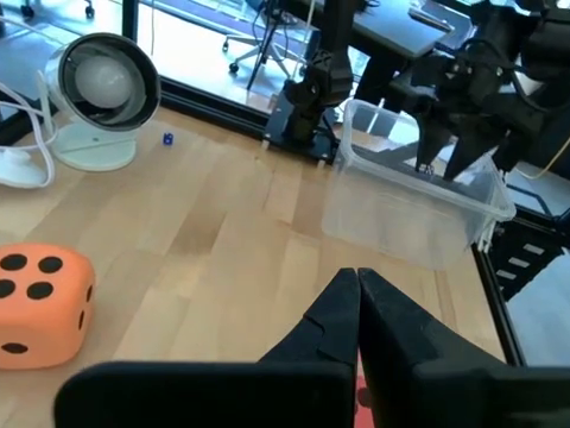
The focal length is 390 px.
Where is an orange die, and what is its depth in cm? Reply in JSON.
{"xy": [20, 309], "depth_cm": 28.5}
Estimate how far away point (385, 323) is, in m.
0.073
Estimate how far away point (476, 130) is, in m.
0.487
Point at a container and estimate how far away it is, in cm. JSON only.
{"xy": [403, 213], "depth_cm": 55.3}
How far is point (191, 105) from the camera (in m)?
0.696
